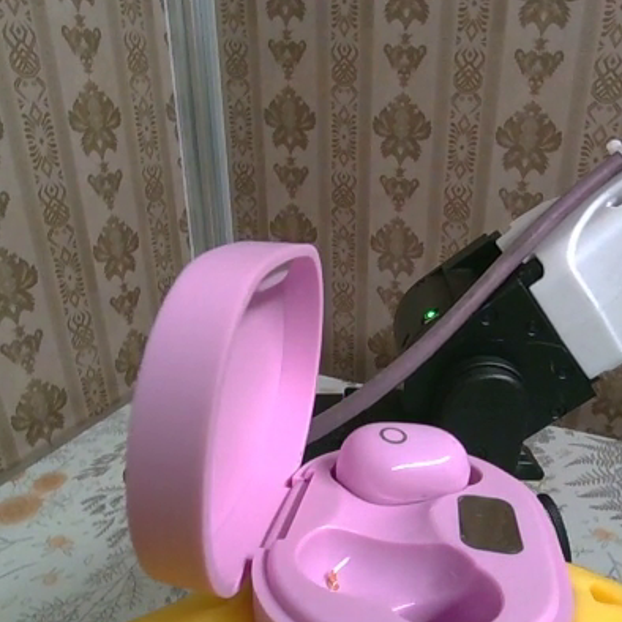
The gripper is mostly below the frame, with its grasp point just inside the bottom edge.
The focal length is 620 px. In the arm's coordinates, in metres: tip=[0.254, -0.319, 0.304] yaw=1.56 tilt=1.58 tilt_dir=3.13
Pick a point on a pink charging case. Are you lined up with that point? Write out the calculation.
Pink charging case: pixel (403, 565)
Going straight down, the gripper lands at: (408, 603)
Error right in the picture ≈ -0.001 m
Error up in the picture ≈ -0.007 m (measured parallel to the ground, though from here the point appears above the landing spot)
Picture right, in the arm's axes = (cos(yaw), sin(yaw)) = (cos(1.56), sin(1.56)) = (0.011, 1.000)
Picture up, in the arm's axes = (-sin(yaw), cos(yaw)) = (-1.000, 0.011)
Move = error right × picture right + error up × picture up = -0.001 × (0.011, 1.000) + (-0.007) × (-1.000, 0.011) = (0.007, -0.001) m
Goal = tip + move = (0.254, -0.319) + (0.007, -0.001) = (0.261, -0.320) m
Distance to move = √(0.007² + (-0.001)²) = 0.007 m
Lined up (within 0.02 m)? 0.007 < 0.02, so yes
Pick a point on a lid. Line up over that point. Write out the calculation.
Lid: pixel (199, 346)
Going straight down, the gripper lands at: (408, 603)
Error right in the picture ≈ -0.022 m
Error up in the picture ≈ -0.014 m (measured parallel to the ground, though from here the point appears above the landing spot)
Picture right, in the arm's axes = (cos(yaw), sin(yaw)) = (cos(1.56), sin(1.56)) = (0.011, 1.000)
Picture up, in the arm's axes = (-sin(yaw), cos(yaw)) = (-1.000, 0.011)
Move = error right × picture right + error up × picture up = -0.022 × (0.011, 1.000) + (-0.014) × (-1.000, 0.011) = (0.014, -0.022) m
Goal = tip + move = (0.254, -0.319) + (0.014, -0.022) = (0.268, -0.341) m
Distance to move = √(0.014² + (-0.022)²) = 0.026 m
Lined up before the move (within 0.02 m)? 0.026 ≥ 0.02, so no
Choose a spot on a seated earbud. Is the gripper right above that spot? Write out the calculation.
Seated earbud: pixel (389, 464)
Going straight down, the gripper lands at: (408, 603)
Error right in the picture ≈ -0.003 m
Error up in the picture ≈ 0.006 m
Picture right, in the arm's axes = (cos(yaw), sin(yaw)) = (cos(1.56), sin(1.56)) = (0.011, 1.000)
Picture up, in the arm's axes = (-sin(yaw), cos(yaw)) = (-1.000, 0.011)
Move = error right × picture right + error up × picture up = -0.003 × (0.011, 1.000) + 0.006 × (-1.000, 0.011) = (-0.006, -0.003) m
Goal = tip + move = (0.254, -0.319) + (-0.006, -0.003) = (0.248, -0.322) m
Distance to move = √((-0.006)² + (-0.003)²) = 0.007 m
Lined up (within 0.02 m)? 0.007 < 0.02, so yes
